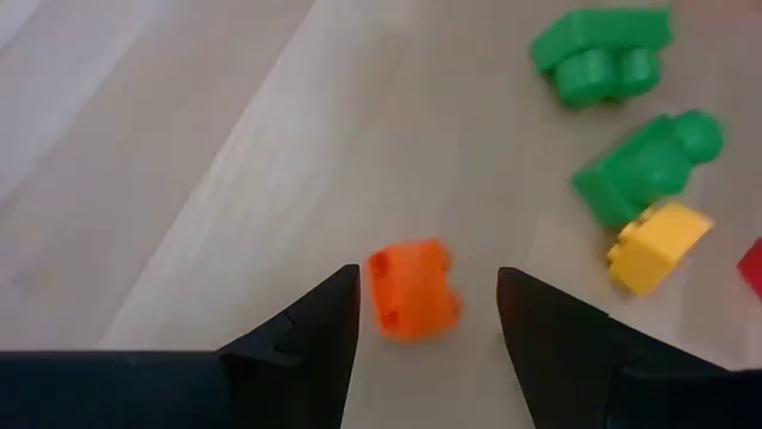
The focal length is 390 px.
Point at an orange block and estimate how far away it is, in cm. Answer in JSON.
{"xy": [417, 302], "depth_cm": 12.8}
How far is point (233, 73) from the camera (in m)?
0.157
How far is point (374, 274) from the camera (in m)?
0.140
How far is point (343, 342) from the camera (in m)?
0.084
